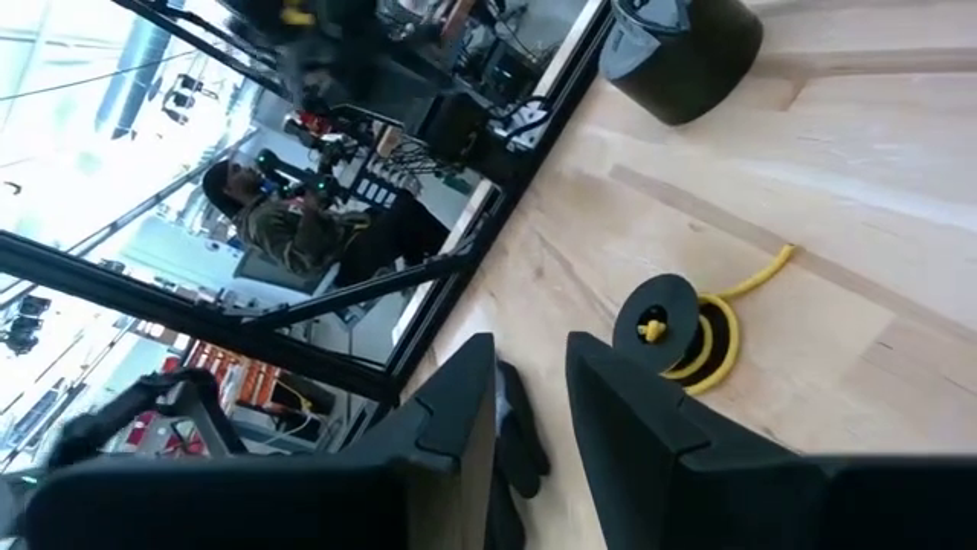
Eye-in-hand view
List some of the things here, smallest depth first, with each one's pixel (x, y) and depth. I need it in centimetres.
yellow rope: [651, 330]; 29.8 cm
black round disc: [670, 298]; 30.0 cm
black glove: [521, 459]; 36.5 cm

